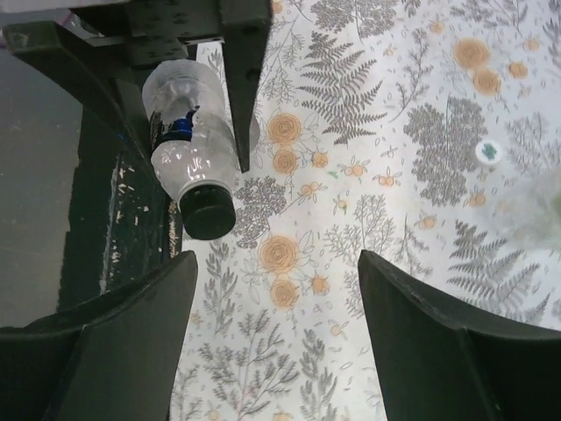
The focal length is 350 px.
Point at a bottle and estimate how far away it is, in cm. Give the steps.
Location: (194, 160)
Edge pixels: (152, 155), (234, 144)
Span in the image = sqrt((234 - 152)^2 + (155 - 144)^2) = 83 px
Real span: about 5.0 cm
Distance = focal length * real span / span in the image = 350 * 5.0 / 83 = 21.1 cm
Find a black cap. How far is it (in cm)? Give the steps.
Location: (207, 210)
Edge pixels: (201, 185), (214, 239)
Span in the image = sqrt((214 - 201)^2 + (239 - 185)^2) = 56 px
Real span: about 3.2 cm
Distance = focal length * real span / span in the image = 350 * 3.2 / 56 = 20.0 cm
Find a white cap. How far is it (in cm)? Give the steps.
Location: (489, 153)
Edge pixels: (475, 153), (503, 153)
Span in the image = 503 - 475 = 28 px
Real span: about 2.9 cm
Distance = focal length * real span / span in the image = 350 * 2.9 / 28 = 36.2 cm
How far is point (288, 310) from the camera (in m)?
0.36
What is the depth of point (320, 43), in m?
0.43
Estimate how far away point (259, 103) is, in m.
0.42
